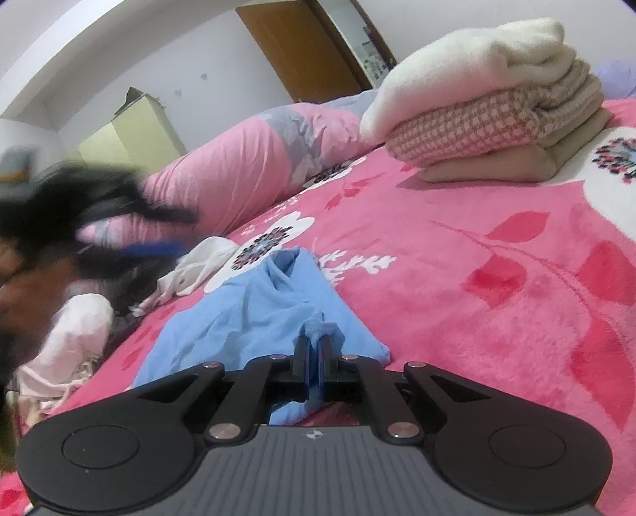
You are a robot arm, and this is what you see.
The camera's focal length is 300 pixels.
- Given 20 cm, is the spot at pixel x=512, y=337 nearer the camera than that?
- Yes
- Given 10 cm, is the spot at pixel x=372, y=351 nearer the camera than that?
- No
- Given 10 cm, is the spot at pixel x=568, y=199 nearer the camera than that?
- No
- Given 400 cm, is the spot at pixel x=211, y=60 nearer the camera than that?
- Yes
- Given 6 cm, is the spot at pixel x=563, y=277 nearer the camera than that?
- No
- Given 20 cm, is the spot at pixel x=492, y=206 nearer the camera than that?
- No
